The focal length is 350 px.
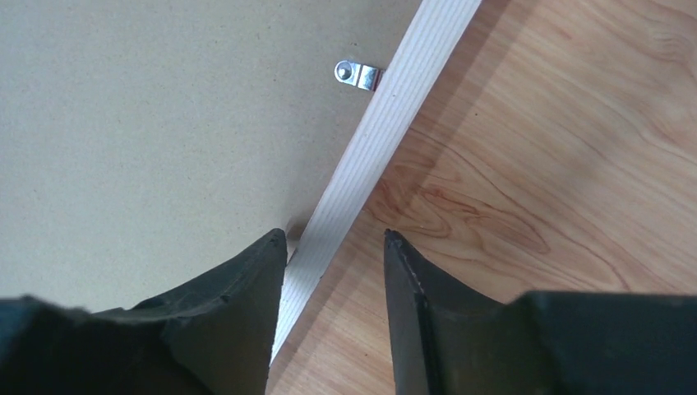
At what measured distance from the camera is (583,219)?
129mm

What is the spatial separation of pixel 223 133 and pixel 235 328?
9.7 centimetres

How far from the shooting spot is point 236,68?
0.146m

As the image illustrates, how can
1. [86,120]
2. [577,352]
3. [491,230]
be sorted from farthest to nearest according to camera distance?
[86,120] > [491,230] > [577,352]

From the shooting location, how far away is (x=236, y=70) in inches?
5.75

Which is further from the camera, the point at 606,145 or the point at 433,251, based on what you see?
the point at 433,251

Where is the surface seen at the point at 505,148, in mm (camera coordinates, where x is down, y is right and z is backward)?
(-17, 59, -128)

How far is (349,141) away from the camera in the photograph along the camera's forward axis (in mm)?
142

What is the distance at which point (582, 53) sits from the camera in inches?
4.45

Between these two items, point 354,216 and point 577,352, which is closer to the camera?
point 577,352

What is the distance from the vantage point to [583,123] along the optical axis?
0.119 meters

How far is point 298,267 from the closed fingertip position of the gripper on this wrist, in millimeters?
19

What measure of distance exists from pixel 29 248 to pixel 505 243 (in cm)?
27.1

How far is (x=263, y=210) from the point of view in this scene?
164mm

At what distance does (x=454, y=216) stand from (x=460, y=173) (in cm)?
1.8

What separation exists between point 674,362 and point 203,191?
6.72 inches

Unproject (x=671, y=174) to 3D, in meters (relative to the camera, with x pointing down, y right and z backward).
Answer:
(-0.007, 0.109, -0.117)

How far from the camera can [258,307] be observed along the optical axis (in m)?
0.106

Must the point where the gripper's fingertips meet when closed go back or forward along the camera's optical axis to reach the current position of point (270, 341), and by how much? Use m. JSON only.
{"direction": "back", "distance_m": 0.028}

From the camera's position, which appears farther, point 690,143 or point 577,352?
point 690,143

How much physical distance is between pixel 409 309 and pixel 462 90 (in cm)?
8.3

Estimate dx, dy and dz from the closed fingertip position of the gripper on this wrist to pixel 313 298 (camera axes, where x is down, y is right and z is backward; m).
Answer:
(0.032, -0.009, -0.024)

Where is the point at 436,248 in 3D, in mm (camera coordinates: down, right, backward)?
(22, 38, -148)

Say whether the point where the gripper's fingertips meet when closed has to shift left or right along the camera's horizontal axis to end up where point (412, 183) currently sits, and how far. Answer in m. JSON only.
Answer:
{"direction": "right", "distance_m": 0.033}

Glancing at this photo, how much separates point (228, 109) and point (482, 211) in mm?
114

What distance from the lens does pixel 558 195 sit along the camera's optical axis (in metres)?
0.128

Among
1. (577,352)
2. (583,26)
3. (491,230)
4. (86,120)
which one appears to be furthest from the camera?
(86,120)
